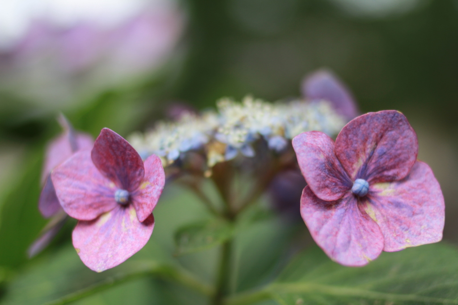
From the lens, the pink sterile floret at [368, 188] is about 12.3 centimeters away.
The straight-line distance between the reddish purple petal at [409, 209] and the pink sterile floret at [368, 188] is 1.0 centimeters.
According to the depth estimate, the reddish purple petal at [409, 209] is 12.2 centimeters from the camera.
